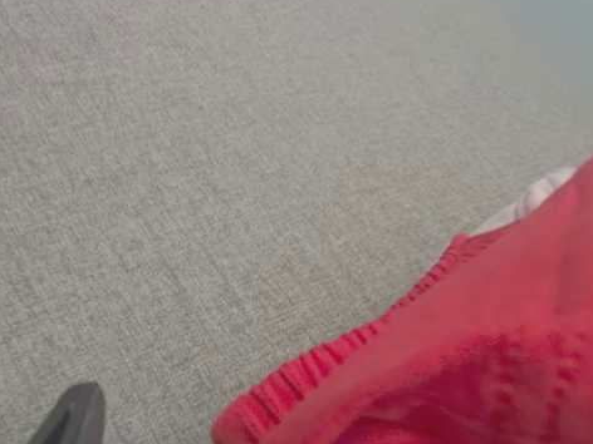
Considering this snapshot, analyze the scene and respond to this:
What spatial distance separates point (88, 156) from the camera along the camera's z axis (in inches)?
6.92

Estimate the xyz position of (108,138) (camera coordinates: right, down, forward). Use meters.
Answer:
(-0.056, -0.025, 0.183)

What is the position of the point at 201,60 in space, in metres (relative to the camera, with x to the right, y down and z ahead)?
(-0.035, -0.058, 0.228)

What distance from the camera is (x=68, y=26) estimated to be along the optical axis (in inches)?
8.54

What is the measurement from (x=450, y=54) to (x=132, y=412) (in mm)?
240

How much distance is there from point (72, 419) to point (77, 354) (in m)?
0.049

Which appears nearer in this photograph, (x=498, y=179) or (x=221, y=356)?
(x=221, y=356)

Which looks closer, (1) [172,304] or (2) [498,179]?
(1) [172,304]

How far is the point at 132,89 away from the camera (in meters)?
0.203

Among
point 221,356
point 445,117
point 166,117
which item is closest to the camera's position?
point 221,356

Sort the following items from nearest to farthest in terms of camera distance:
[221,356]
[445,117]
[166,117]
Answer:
[221,356], [166,117], [445,117]

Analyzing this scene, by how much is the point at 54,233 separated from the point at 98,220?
1.3 centimetres

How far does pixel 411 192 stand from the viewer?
0.216 meters

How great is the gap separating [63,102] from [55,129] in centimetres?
1.4

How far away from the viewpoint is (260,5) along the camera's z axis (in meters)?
0.280

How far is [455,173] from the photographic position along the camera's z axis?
23.6cm

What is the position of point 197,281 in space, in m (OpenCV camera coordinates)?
(-0.025, 0.015, 0.157)

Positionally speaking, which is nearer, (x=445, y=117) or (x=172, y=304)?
(x=172, y=304)

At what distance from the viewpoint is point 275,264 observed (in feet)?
0.560

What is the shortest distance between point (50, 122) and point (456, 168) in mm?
142

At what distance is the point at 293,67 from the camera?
0.249 meters

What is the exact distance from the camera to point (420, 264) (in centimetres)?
19.1

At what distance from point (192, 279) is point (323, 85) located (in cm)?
11.7
